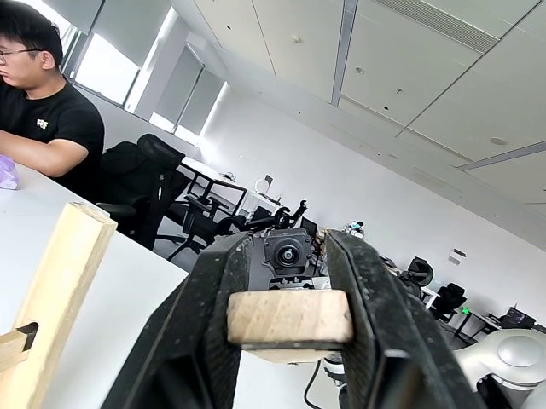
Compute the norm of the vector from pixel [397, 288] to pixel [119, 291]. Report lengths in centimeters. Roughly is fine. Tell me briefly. In the real scene, pixel [397, 288] and pixel [119, 291] are separated by 56 cm, point to point.
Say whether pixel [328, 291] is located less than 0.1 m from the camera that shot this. yes
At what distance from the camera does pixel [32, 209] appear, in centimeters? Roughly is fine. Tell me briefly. Looking through the camera, pixel [32, 209] is about 60 cm away.
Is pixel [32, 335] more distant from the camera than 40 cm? no
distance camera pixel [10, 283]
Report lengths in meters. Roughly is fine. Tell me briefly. The distance between the lens and pixel [10, 283] is 0.38 m.
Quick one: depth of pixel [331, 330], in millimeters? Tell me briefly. Along the camera's viewing axis, pixel [331, 330] is 60 mm out.
